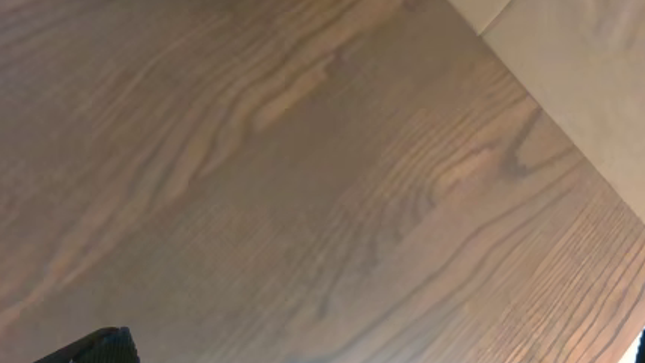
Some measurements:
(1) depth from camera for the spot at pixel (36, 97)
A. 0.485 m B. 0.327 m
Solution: A
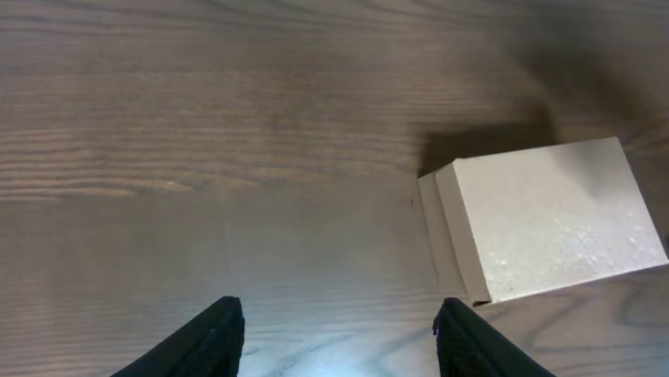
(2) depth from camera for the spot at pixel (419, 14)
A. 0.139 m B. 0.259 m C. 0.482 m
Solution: C
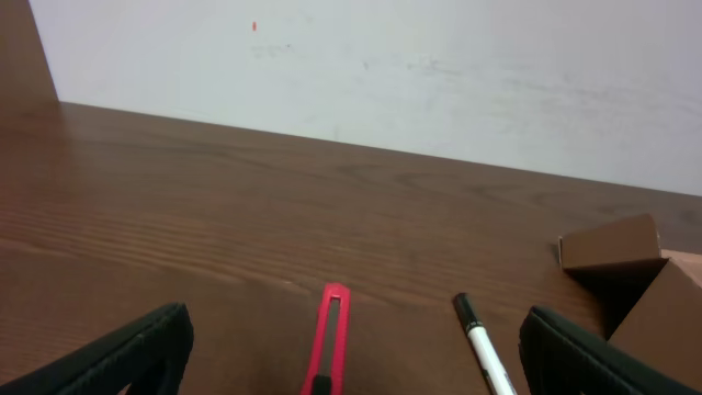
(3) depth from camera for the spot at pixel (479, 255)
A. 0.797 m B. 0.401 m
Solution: B
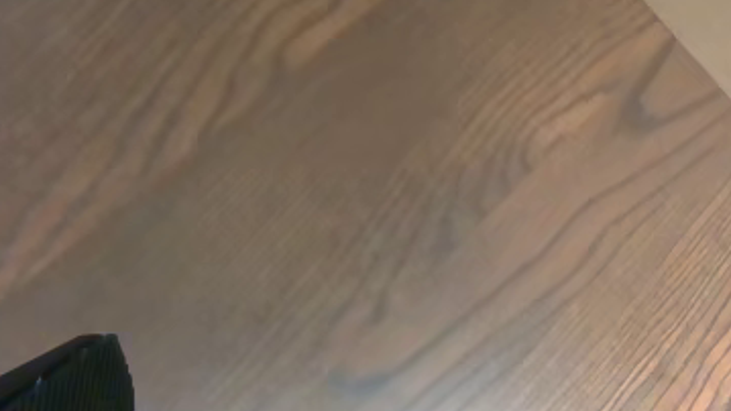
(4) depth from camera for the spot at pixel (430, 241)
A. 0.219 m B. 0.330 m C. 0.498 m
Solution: C
